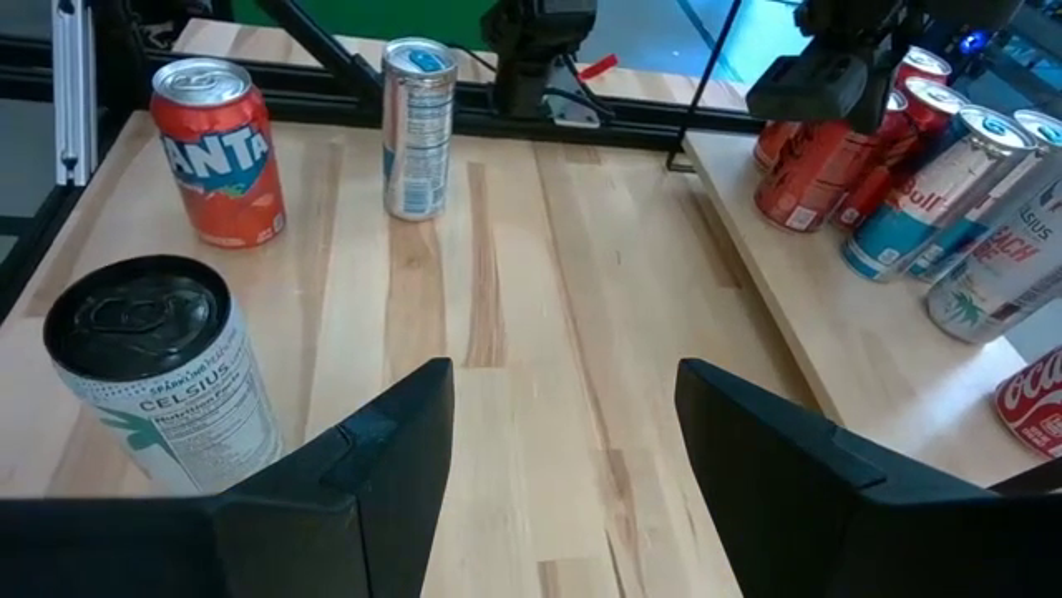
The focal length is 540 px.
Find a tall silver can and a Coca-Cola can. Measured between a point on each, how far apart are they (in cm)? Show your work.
Tall silver can: pixel (418, 65), depth ≈ 37.0 cm
Coca-Cola can: pixel (1026, 399), depth ≈ 34.8 cm
Difference across the image ≈ 46.0 cm
Depth difference = 37.0 - 34.8 = 2.2 cm
Total distance = √(difference across the image² + depth difference²) = √(46.0² + 2.2²) = 46.1 cm
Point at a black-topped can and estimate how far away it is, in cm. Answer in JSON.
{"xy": [145, 333], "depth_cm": 17.9}
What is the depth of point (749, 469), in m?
0.079
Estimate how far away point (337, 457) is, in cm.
6.6
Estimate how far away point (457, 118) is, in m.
0.540
